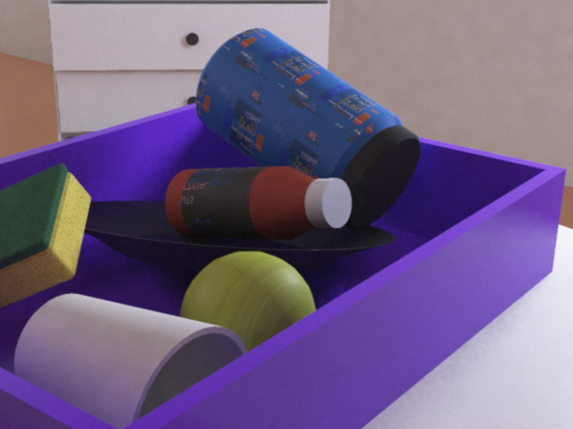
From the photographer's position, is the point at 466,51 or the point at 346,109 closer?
the point at 346,109

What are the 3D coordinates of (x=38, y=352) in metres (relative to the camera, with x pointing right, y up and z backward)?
(-0.112, -0.063, -0.423)

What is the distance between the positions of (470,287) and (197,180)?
0.627 ft

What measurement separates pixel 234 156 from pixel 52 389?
399 mm

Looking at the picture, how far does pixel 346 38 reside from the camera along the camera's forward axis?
11.763ft

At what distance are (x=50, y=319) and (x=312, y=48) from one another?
169.0 centimetres

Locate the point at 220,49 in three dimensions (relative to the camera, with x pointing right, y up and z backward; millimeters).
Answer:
(-45, 114, -645)

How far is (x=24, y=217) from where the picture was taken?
49.1 centimetres

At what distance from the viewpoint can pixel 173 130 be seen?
0.734m

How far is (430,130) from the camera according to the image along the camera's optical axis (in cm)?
346.2

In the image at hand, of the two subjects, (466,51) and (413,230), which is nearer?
(413,230)

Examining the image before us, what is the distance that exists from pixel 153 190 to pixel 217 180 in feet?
0.473

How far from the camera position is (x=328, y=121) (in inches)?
23.77

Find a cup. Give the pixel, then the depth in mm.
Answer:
[118,356], 394 mm

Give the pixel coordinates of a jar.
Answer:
[306,121]

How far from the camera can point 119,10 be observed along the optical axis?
1.984 meters

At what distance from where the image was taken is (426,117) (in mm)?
3457

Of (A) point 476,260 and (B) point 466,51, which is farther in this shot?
(B) point 466,51

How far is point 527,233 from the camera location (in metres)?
0.591
